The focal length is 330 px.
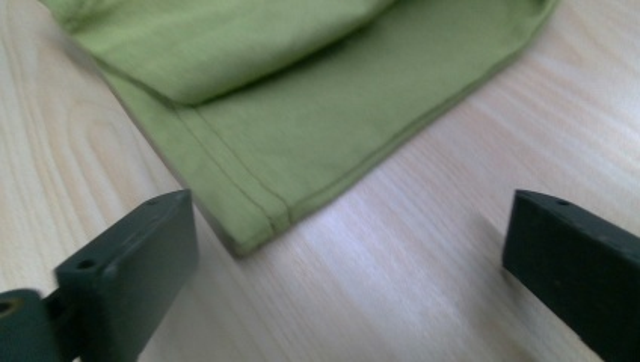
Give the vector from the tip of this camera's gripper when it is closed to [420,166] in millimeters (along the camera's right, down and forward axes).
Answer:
(26, -11, 1)

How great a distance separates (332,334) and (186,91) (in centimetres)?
9.5

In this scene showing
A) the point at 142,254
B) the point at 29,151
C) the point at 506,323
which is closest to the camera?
the point at 142,254

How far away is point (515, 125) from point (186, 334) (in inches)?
5.10

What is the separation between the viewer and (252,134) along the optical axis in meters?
0.116

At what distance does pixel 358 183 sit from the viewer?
0.363 ft

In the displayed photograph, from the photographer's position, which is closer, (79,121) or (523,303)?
(523,303)

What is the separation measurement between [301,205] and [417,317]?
4.7cm

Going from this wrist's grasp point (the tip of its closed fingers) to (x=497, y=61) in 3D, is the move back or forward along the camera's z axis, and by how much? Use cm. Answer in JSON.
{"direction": "forward", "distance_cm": 2.0}

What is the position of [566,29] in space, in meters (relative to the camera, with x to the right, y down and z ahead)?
(0.108, -0.066, 0.143)

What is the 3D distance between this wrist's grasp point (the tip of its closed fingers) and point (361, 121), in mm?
31

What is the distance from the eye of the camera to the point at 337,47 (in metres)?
0.135

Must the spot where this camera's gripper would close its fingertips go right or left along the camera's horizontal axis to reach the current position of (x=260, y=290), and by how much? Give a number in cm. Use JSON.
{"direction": "left", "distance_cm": 2.6}

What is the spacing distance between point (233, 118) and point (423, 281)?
3.32 inches

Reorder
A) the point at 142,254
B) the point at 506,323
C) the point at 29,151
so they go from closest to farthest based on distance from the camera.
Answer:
the point at 142,254 → the point at 506,323 → the point at 29,151

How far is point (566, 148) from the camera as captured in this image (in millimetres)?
117

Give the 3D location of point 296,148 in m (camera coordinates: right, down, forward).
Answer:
(-0.008, -0.011, 0.114)

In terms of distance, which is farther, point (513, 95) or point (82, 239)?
point (513, 95)

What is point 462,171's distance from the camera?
0.370 feet

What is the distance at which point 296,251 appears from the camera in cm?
10.1

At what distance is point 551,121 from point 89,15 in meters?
0.183

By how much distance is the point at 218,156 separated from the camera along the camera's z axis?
0.112 meters

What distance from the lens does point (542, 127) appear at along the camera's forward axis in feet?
0.395

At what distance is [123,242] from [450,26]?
147mm

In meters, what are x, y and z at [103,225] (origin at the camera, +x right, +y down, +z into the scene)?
(-0.068, 0.014, 0.102)

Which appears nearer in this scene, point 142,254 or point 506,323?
point 142,254

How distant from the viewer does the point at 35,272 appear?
0.094 metres
